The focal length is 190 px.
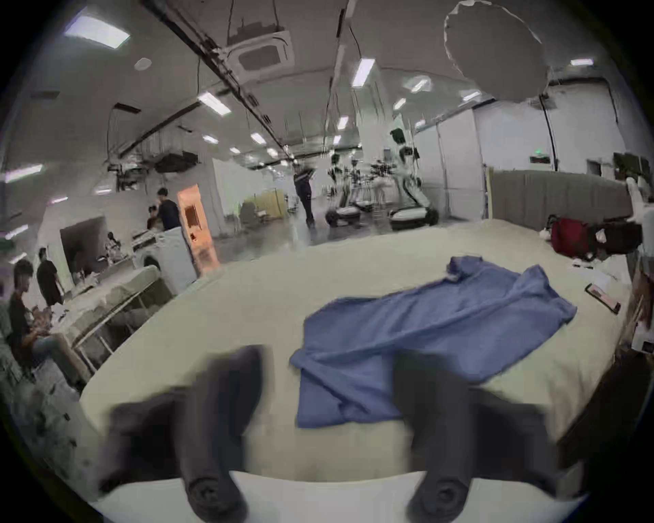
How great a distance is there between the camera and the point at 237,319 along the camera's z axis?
1.740 feet

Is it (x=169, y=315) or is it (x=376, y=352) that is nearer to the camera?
(x=376, y=352)

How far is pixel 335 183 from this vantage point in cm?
372.7

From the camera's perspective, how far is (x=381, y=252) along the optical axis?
33.33 inches

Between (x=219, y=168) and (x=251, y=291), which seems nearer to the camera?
(x=251, y=291)

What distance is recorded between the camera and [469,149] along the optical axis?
2.04 meters

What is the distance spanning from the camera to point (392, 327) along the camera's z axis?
0.38 meters

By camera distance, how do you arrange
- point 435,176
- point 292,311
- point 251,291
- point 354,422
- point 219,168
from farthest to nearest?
1. point 219,168
2. point 435,176
3. point 251,291
4. point 292,311
5. point 354,422

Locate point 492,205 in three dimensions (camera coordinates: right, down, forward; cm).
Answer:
(118.7, -41.2, 102.2)

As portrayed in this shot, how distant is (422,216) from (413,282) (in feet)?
7.40

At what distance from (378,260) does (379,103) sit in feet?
21.59

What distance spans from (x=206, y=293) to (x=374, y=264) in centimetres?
74.9

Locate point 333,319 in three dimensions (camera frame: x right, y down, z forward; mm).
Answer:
(15, 135, 442)

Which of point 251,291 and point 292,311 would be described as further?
point 251,291

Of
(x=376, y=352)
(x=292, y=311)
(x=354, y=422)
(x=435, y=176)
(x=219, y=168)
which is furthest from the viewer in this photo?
(x=219, y=168)

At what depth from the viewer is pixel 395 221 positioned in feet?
8.49

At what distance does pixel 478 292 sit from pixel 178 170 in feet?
27.51

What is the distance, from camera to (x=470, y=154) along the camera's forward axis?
2084 millimetres

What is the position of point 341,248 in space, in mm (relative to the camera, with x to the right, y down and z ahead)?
(74, -76, 1023)

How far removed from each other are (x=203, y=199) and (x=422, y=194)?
23.449 feet

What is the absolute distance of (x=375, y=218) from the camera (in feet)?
13.90

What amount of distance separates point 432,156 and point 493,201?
282.5 centimetres

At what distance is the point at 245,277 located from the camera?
874 mm
